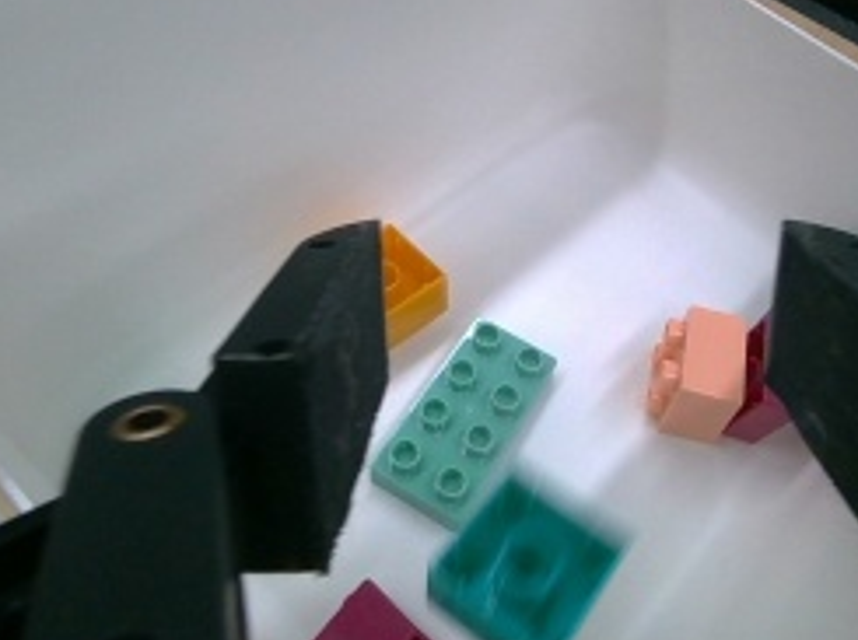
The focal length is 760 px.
If this photo were turned upside down, would the orange block at column 698, row 368 show up to the right or left of the pinkish block at column 372, row 613? Answer: Left
From the camera's view, to catch the orange block at column 698, row 368 before it topples sideways into the teal building block at column 439, row 456, put the support on its right or left side? Answer: Left
